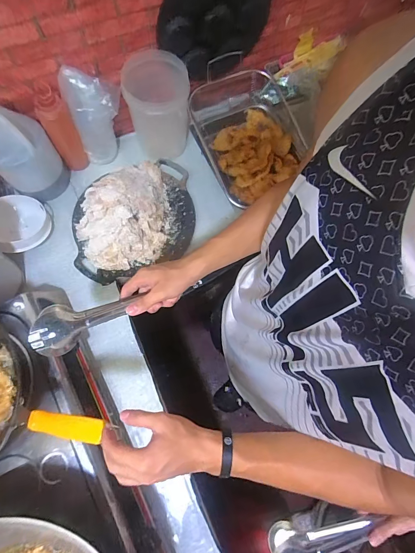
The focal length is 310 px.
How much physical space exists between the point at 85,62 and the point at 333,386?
82.7 cm

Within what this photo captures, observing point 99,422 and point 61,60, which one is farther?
point 61,60

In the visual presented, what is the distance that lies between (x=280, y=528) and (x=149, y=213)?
2.417 ft

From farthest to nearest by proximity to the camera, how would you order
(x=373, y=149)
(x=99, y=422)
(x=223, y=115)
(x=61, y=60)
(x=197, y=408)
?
1. (x=197, y=408)
2. (x=223, y=115)
3. (x=61, y=60)
4. (x=99, y=422)
5. (x=373, y=149)

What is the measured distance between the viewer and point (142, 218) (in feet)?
2.727

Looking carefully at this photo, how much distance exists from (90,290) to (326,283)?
0.672m

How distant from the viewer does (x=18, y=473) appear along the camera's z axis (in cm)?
58.2

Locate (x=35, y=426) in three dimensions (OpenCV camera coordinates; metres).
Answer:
(-0.266, 0.232, 0.479)

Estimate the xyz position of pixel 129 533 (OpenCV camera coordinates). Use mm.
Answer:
(-146, 484, 582)

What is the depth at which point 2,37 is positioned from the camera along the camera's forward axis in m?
0.610

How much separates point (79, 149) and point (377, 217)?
2.675 feet

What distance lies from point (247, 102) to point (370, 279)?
0.846m

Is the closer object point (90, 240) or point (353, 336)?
point (353, 336)

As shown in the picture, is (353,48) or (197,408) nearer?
(353,48)

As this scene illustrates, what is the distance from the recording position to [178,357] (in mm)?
1412

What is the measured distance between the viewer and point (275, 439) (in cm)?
40.4

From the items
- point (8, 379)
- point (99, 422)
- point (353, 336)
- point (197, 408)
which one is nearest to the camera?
point (353, 336)

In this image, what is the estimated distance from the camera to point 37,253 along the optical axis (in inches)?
32.80

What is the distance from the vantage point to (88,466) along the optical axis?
0.584 metres

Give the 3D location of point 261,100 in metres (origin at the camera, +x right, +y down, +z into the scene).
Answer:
(0.157, -0.513, 0.898)

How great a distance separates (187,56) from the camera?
76.9 cm

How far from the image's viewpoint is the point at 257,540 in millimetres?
999

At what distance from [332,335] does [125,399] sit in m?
0.593
